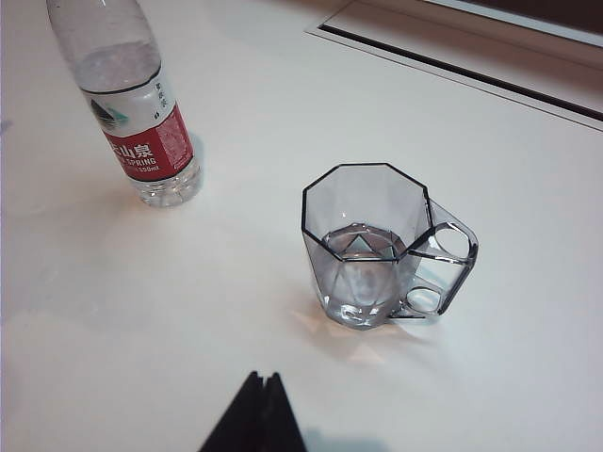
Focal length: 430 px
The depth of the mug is 33.4 cm.
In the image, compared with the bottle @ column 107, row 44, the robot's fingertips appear lower.
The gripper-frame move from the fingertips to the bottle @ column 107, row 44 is 12.7 cm to the left, 3.5 cm up and 23.9 cm forward.
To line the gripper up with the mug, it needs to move 5.2 cm to the right.
